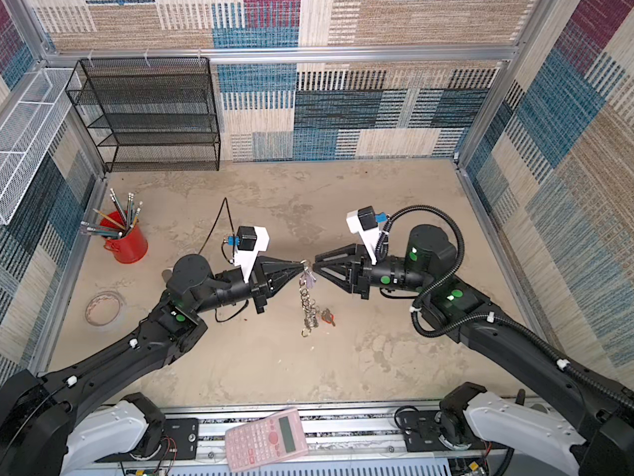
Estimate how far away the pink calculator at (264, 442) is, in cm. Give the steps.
Endpoints: (226, 453), (301, 430)
True span ≈ 15.0 cm
Span in pixels = √((301 - 226)² + (453 - 430)²) = 78 px
Focal length ≈ 380 px
Depth = focal length · true span / span in pixels = 380 · 15.0 / 78 = 73.1 cm
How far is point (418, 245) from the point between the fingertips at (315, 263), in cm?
19.1
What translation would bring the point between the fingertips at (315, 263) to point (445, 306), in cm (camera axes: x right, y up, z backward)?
18.3, -4.5, 12.2
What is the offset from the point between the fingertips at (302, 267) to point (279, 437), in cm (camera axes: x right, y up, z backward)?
-3.8, -34.3, -6.2
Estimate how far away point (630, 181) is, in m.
0.69
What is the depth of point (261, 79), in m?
1.04
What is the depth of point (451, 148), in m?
1.24
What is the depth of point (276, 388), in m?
0.81
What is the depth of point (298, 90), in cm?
107.2
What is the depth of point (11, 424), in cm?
45.3
